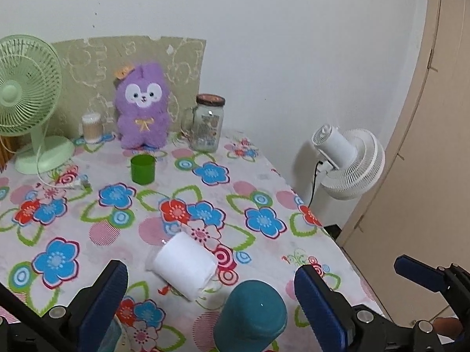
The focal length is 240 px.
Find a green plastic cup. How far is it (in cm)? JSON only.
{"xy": [143, 163], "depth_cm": 49.4}
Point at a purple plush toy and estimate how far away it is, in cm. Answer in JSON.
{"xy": [143, 92], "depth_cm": 53.9}
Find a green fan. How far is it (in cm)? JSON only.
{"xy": [14, 92], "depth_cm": 30.5}
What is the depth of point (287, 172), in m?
0.986
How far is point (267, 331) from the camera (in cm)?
17.9
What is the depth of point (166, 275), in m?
0.287
